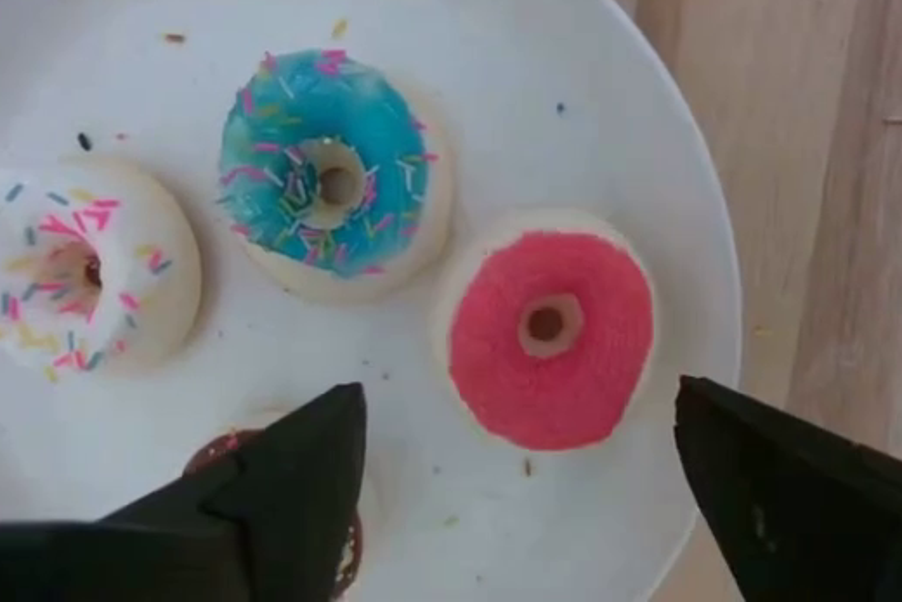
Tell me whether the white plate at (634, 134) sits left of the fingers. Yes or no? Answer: no
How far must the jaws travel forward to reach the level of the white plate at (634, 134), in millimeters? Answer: ~24 mm
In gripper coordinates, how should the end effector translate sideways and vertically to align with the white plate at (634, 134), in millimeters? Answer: right by 25 mm, up by 47 mm
